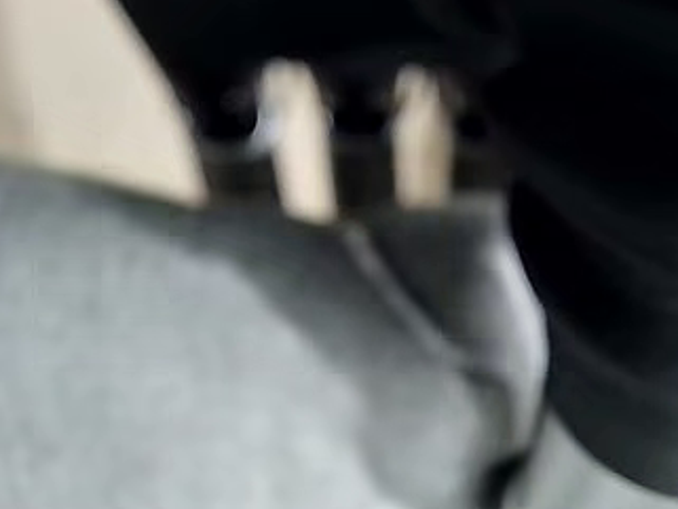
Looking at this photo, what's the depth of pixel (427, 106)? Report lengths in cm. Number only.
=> 12.5
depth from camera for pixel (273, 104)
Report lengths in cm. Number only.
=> 12.1
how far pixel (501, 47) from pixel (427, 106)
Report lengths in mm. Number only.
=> 48
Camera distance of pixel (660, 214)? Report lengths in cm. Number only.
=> 5.7
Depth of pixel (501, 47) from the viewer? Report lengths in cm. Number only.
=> 7.8
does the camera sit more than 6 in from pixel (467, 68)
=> no
